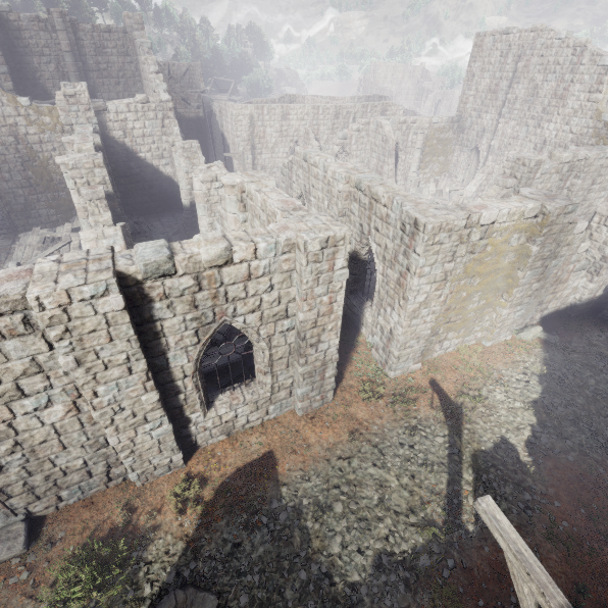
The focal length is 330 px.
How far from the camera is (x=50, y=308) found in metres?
5.47

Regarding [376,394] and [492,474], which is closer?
[492,474]

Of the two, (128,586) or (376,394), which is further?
(376,394)

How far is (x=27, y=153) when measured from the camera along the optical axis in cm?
1936

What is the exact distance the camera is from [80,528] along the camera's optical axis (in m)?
8.14

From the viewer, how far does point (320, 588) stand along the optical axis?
7180 millimetres

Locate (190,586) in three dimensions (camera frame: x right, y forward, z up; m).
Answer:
(-2.46, 7.07, -6.11)

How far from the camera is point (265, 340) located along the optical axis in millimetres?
8708

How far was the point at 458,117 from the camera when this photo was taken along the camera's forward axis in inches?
1160

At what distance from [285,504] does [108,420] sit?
489 cm

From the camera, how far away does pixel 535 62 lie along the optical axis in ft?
76.9

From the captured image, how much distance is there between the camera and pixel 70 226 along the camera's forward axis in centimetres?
1857

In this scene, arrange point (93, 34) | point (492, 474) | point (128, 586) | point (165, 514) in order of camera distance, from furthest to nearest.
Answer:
point (93, 34), point (492, 474), point (165, 514), point (128, 586)

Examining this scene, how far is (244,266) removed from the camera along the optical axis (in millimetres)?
7188

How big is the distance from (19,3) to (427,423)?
119527 mm

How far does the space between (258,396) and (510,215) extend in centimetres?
950

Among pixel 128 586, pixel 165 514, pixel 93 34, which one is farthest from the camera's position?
pixel 93 34

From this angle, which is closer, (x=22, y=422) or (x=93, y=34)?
(x=22, y=422)

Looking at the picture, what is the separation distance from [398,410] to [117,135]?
23.2 metres

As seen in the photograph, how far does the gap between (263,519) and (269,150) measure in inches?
1085

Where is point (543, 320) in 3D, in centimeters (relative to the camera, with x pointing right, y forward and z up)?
(1103, 1508, -78)

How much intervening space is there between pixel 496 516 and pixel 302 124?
99.8 ft

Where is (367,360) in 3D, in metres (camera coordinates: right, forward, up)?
(2.54, 13.00, -2.25)
